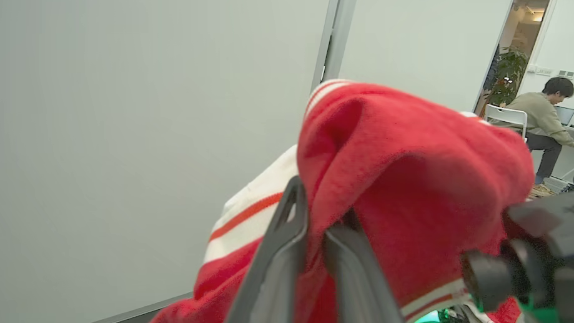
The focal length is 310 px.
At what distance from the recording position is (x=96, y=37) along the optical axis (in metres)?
0.468

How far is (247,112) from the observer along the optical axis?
0.678 meters

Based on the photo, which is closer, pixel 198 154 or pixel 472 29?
pixel 198 154

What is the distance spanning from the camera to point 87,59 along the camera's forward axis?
471 millimetres

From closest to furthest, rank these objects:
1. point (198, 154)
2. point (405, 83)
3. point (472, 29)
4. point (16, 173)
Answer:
1. point (16, 173)
2. point (198, 154)
3. point (405, 83)
4. point (472, 29)

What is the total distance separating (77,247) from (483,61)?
1591mm

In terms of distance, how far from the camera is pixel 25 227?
495 millimetres

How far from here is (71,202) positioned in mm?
525

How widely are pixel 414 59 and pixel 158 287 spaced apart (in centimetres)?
99.6

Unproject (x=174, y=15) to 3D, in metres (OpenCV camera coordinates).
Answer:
(-0.188, -0.245, 0.523)

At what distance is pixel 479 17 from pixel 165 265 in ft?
4.560

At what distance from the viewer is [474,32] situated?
1.169m

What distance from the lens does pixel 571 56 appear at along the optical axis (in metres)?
3.048

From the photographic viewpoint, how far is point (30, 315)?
1.778 feet

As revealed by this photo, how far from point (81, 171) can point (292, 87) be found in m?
0.458

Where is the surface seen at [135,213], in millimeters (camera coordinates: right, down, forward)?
(-291, 100, 601)

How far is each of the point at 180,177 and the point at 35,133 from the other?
0.243 metres

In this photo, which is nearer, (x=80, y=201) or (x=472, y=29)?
(x=80, y=201)

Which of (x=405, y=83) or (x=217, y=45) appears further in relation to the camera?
(x=405, y=83)

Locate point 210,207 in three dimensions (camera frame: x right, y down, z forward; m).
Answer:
(-0.171, 0.103, 0.703)

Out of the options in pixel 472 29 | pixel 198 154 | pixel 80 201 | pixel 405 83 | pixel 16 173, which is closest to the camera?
pixel 16 173

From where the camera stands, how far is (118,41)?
488 mm

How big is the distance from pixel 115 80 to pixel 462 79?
1.279 m
